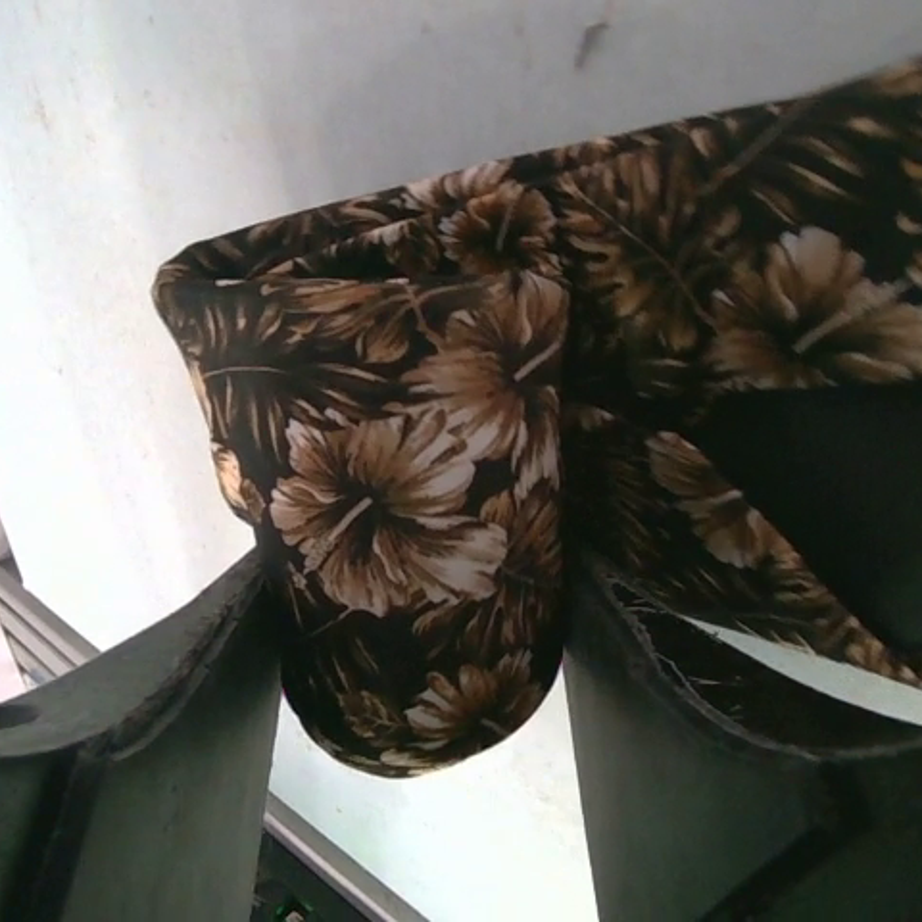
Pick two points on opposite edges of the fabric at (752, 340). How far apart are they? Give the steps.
Real size ≈ 7.8 cm
Endpoints: (693, 119), (838, 659)
Size in the image = √((838 - 693)² + (659 - 119)²) = 559 px
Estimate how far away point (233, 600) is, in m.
0.111
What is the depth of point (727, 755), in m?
0.068
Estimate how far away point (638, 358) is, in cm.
11.5
